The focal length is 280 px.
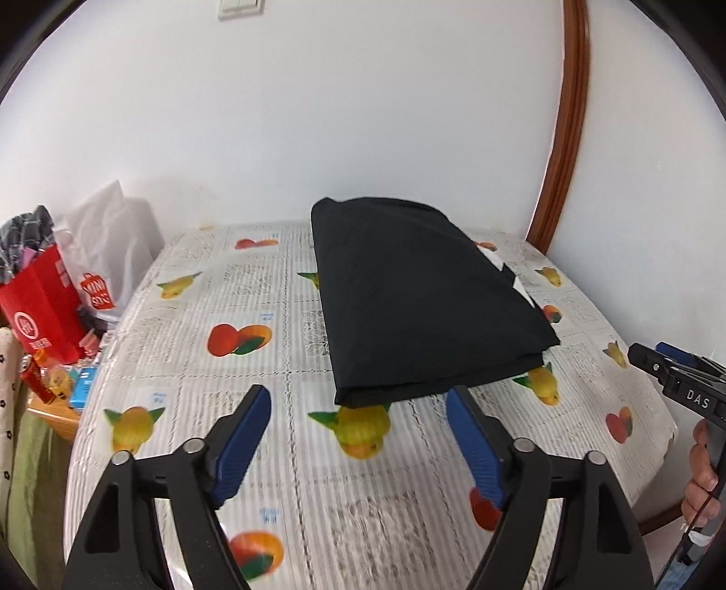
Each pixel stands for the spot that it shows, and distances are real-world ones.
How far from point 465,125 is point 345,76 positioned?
0.29 metres

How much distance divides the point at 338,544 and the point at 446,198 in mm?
693

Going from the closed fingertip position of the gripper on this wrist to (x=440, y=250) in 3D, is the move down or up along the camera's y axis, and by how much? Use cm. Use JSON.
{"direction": "up", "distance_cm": 11.9}

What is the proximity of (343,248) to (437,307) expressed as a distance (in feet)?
0.51

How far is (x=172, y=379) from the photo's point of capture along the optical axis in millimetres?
263

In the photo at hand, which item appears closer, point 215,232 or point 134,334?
point 134,334

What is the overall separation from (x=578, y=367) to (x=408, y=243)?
12.75 inches

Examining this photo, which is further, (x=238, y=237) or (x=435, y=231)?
(x=238, y=237)

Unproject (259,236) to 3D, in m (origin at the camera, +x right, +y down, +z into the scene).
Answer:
(-0.198, -0.157, 0.527)

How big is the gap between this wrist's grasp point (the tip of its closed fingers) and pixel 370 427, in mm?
143

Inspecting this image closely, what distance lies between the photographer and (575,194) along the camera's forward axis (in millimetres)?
549

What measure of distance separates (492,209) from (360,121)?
0.42 meters

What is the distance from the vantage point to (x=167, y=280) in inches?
15.53

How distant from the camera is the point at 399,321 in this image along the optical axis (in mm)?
269

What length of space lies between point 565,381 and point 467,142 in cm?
54.9

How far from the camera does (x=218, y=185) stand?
0.50 m

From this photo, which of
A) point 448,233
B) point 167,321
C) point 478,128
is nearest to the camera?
point 167,321

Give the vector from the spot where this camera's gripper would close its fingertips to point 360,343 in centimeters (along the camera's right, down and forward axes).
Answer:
(0.2, -0.8, 12.7)

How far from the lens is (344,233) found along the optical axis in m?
0.39

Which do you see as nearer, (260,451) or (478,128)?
(260,451)

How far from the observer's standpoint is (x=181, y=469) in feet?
0.19

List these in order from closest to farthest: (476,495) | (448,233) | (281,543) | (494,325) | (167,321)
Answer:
(281,543), (476,495), (494,325), (167,321), (448,233)

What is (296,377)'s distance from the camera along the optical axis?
29.0 centimetres

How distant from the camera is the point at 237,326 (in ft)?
1.11

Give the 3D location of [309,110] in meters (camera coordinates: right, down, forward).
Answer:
(-0.096, -0.403, 0.443)

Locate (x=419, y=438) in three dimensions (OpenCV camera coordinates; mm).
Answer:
(59, 119, 246)

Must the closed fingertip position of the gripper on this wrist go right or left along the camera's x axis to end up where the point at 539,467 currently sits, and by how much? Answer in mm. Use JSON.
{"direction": "right", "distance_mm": 51}
